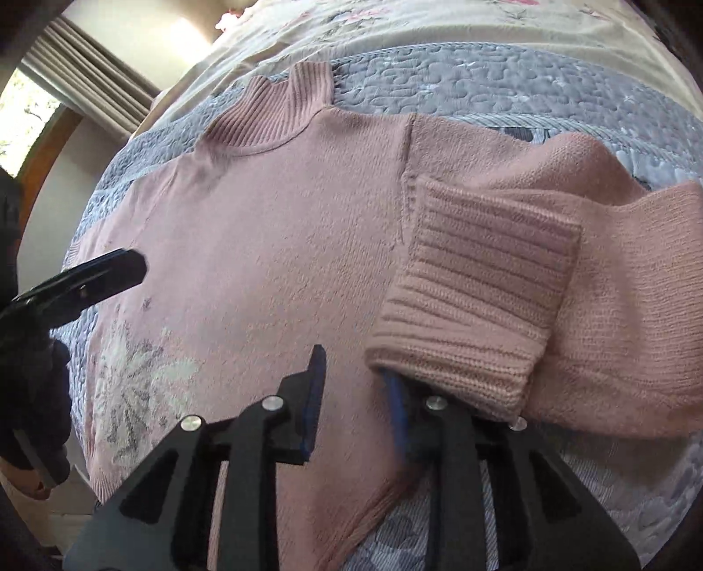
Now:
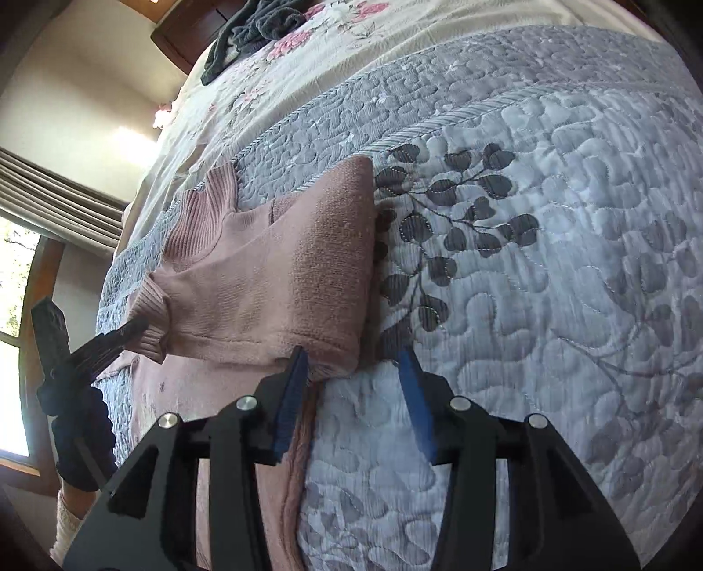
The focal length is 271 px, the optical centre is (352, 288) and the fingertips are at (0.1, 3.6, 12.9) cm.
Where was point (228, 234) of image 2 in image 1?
[319, 131]
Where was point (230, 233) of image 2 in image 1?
[323, 131]
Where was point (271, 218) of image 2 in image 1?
[408, 132]
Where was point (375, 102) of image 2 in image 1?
[550, 81]
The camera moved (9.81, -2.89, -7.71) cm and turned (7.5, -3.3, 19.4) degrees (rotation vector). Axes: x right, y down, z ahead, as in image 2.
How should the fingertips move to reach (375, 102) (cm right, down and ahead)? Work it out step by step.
Match in image 1: (550, 81)
Lens distortion: too large to triangulate
Depth ≈ 23.6 cm
Right of the camera ≈ 2.3 cm
Down from the camera ≈ -19.6 cm
From the fingertips = (right, down, depth) - fingertips = (2.3, -19.6, 23.6) - (0.1, 3.6, 12.9) = (2.2, -23.2, 10.7) cm
Between the fingers? no
